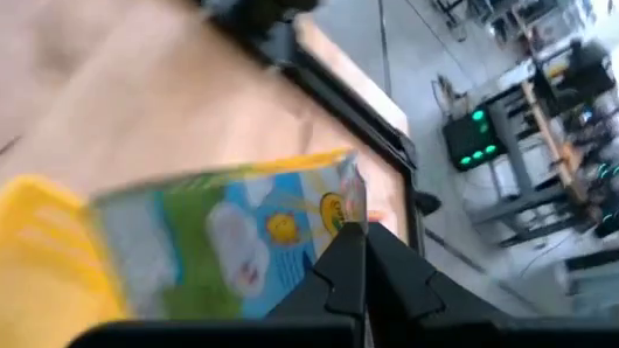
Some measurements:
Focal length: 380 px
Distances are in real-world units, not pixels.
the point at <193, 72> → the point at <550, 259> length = 4.631 m
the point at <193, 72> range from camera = 0.417 m
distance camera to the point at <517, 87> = 3.616 m
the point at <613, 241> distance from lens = 3.445 m
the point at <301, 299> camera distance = 0.063 m
